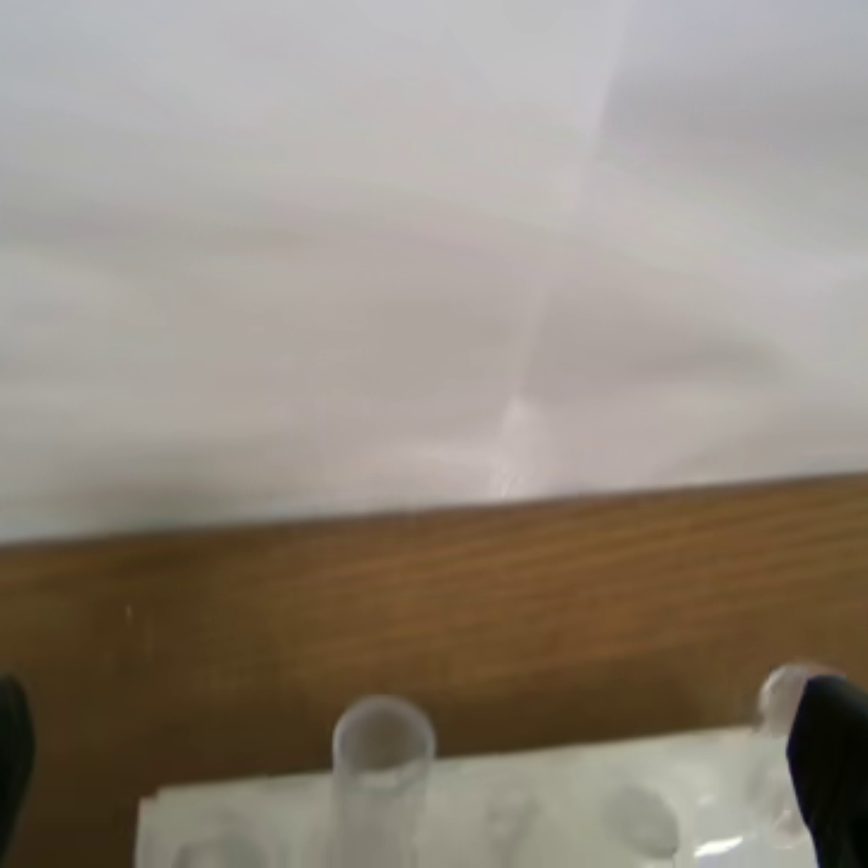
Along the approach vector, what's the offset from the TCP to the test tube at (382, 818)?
1.4 in forward.
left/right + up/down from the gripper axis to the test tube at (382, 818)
0.3 in left, 2.5 in down.
